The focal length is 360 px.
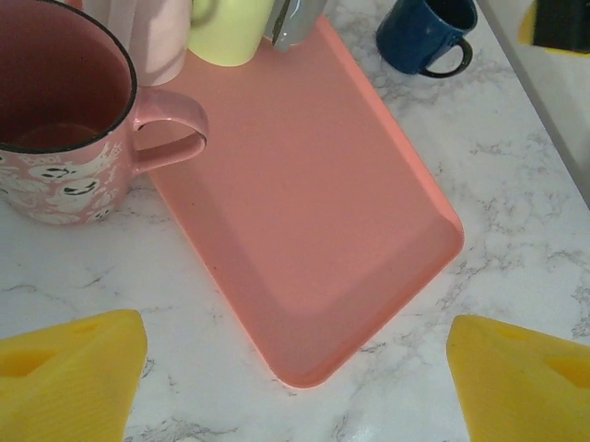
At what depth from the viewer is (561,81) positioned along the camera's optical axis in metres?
0.594

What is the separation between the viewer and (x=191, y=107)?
20.3 cm

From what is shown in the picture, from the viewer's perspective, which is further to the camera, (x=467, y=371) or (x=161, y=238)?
(x=161, y=238)

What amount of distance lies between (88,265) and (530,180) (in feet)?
1.804

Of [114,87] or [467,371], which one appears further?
[114,87]

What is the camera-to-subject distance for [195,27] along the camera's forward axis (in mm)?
313

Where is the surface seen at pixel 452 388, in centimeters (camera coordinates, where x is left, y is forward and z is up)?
(-15.3, 34.5, -16.3)

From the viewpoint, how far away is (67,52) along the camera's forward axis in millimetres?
199

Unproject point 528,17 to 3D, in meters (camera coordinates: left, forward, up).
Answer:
(-0.198, 0.301, 0.170)

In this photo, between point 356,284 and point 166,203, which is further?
point 356,284

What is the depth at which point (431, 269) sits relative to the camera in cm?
37.5

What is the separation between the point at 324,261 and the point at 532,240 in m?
0.314

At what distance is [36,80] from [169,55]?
0.108 m

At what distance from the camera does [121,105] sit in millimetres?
213

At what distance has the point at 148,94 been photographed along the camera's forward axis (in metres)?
0.192

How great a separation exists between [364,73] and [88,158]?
13.83 inches

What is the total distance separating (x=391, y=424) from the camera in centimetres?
30.8
